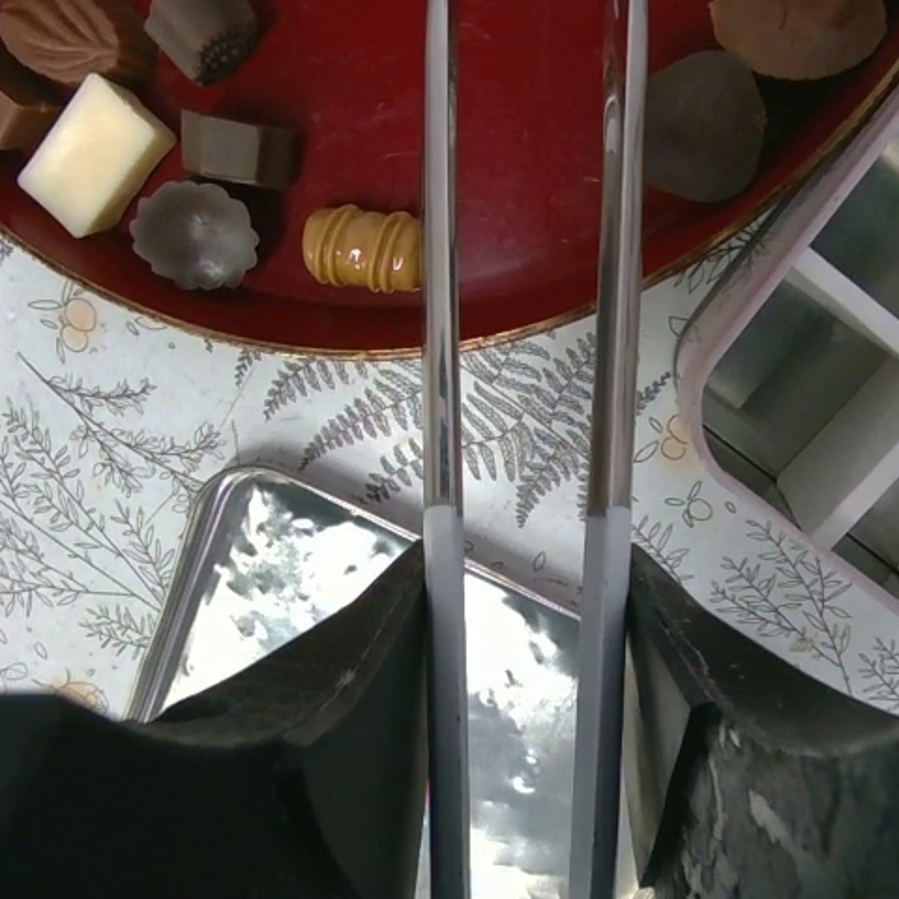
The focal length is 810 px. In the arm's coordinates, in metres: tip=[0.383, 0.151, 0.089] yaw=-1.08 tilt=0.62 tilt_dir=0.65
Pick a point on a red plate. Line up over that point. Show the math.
Red plate: pixel (328, 83)
Where the gripper would land: (565, 448)
Offset right in the image ≈ -0.060 m
Offset up in the image ≈ 0.096 m
Image right, in the arm's axes = (cos(yaw), sin(yaw)) = (cos(-1.08), sin(-1.08)) = (0.471, -0.882)
Image up, in the arm's axes = (-sin(yaw), cos(yaw)) = (0.882, 0.471)
Move = offset right × image right + offset up × image up = -0.060 × (0.471, -0.882) + 0.096 × (0.882, 0.471) = (0.056, 0.098) m
Goal = tip + move = (0.383, 0.151) + (0.056, 0.098) = (0.439, 0.249) m
Distance to move = √(0.056² + 0.098²) = 0.113 m
Lined up before moving (within 0.02 m)? 0.113 ≥ 0.02, so no
